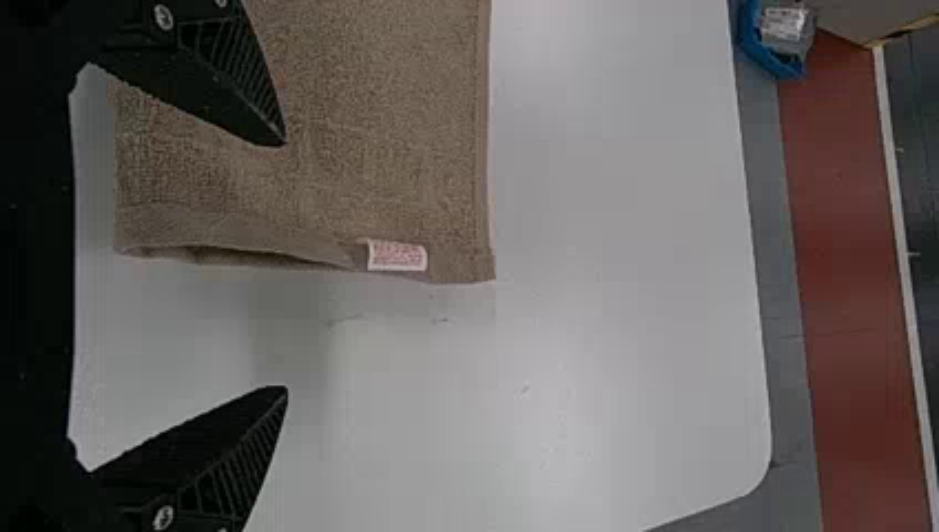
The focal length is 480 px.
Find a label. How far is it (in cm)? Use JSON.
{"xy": [393, 256], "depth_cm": 21.2}
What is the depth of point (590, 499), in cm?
28.2
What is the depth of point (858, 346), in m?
1.978
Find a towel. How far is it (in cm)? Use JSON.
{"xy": [377, 60], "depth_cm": 24.2}
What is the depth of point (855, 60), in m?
2.248
